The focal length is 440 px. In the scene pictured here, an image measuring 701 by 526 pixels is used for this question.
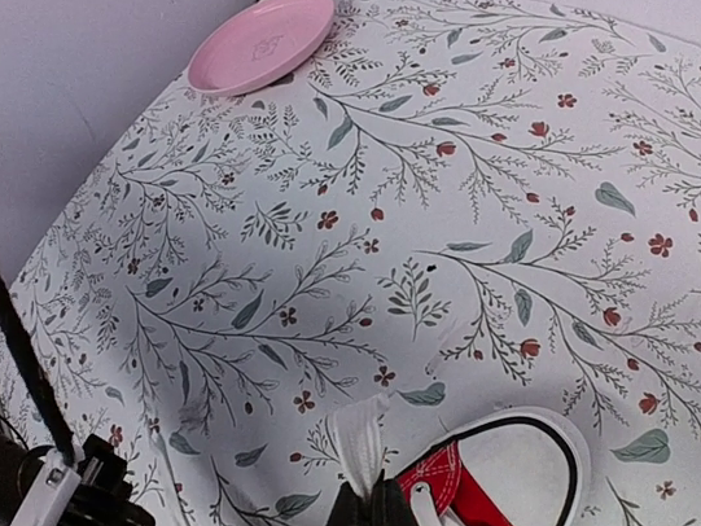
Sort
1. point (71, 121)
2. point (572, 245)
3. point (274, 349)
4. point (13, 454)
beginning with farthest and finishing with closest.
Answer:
1. point (71, 121)
2. point (274, 349)
3. point (572, 245)
4. point (13, 454)

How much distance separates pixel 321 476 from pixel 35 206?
1.927ft

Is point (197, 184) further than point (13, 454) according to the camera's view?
Yes

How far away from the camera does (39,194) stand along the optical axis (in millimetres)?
544

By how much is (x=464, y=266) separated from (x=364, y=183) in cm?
10.8

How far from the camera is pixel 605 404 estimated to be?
20.4 centimetres

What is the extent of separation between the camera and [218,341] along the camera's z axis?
31.6cm

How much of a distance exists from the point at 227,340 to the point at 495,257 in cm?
19.7

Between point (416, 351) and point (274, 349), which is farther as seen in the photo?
point (274, 349)

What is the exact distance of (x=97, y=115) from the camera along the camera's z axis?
22.25 inches

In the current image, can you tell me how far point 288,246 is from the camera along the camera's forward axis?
33.3 centimetres

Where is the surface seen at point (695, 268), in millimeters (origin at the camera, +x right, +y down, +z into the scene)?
(211, 3, 214)

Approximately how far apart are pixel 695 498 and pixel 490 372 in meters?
0.142

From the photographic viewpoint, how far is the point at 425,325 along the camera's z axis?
265 mm

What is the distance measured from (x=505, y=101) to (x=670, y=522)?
0.316 meters

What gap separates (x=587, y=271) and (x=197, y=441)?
28.3 centimetres

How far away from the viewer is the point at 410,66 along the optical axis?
1.266 feet

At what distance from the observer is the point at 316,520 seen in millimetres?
230

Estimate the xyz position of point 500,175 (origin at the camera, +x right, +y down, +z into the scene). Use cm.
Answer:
(10.6, -6.2, 29.5)

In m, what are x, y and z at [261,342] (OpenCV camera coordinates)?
(-0.063, 0.055, 0.302)

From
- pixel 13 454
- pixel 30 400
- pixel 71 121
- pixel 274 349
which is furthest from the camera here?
pixel 71 121

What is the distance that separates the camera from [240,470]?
26.2 cm

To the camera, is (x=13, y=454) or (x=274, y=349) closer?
(x=13, y=454)
